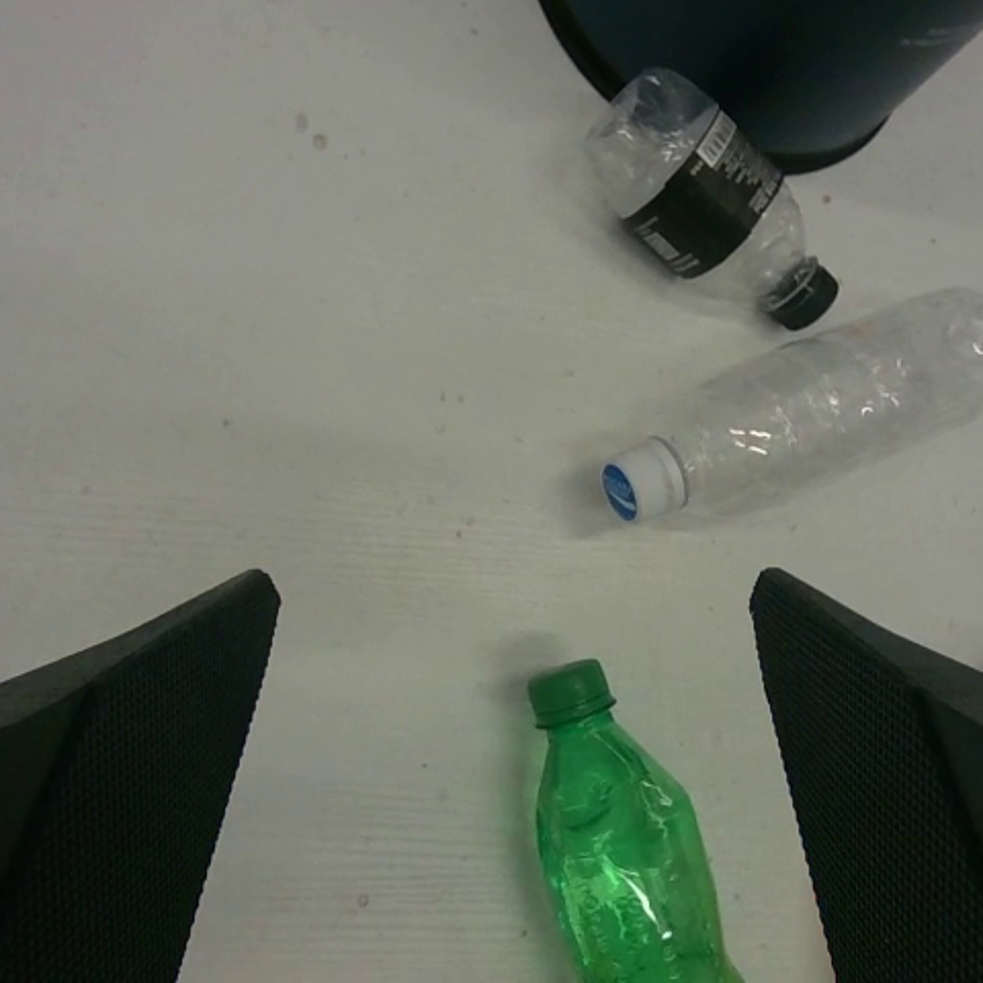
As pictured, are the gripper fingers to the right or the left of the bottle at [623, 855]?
Left

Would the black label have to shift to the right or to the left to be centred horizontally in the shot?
Left

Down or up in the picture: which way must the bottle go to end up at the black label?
Up

